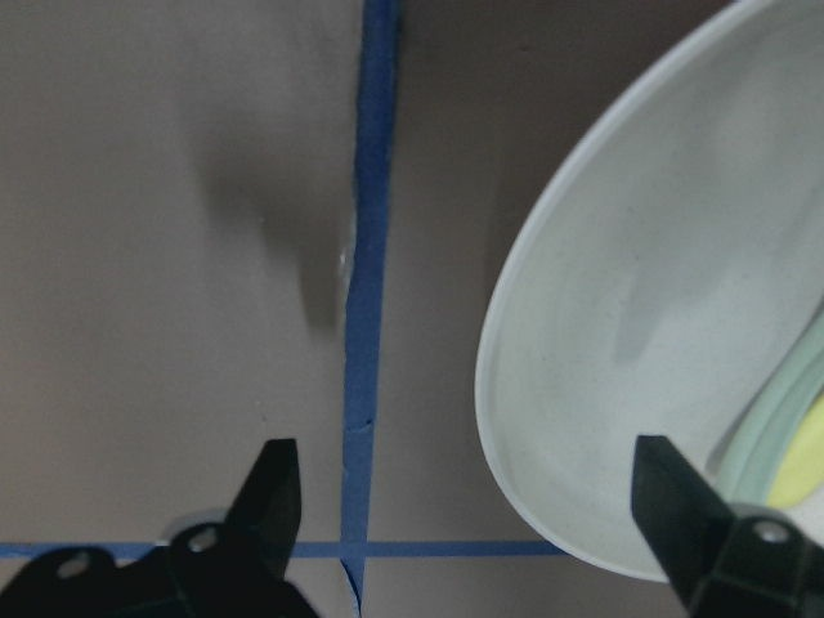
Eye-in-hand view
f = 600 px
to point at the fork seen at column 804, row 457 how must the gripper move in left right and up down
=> 0.110 m right / 0.016 m down
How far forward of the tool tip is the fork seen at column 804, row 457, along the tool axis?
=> 0.033 m
